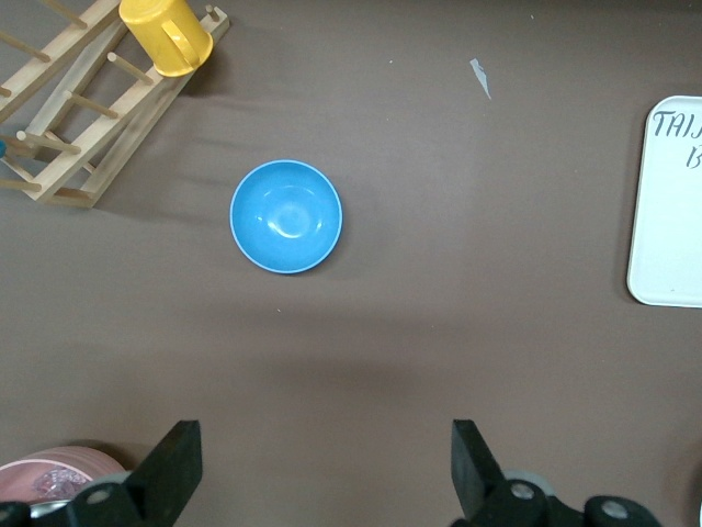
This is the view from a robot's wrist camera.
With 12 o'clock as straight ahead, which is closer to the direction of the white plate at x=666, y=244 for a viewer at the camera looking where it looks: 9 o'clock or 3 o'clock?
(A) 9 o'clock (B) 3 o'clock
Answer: (B)
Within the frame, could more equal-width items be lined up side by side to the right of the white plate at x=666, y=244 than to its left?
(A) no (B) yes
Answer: (A)
